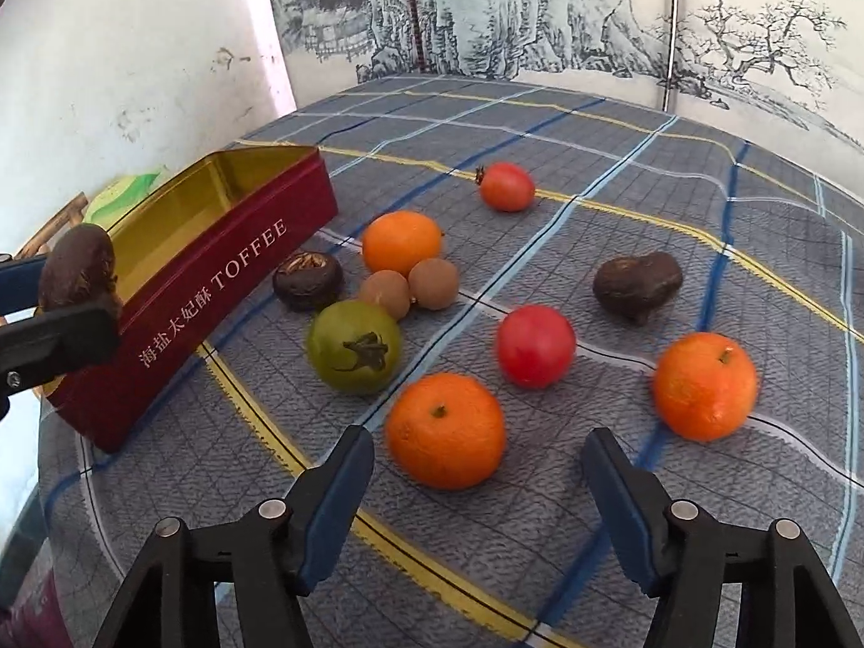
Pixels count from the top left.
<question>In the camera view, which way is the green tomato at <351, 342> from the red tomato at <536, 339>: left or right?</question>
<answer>left</answer>
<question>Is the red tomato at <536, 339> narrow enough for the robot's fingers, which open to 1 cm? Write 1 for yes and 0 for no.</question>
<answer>0</answer>
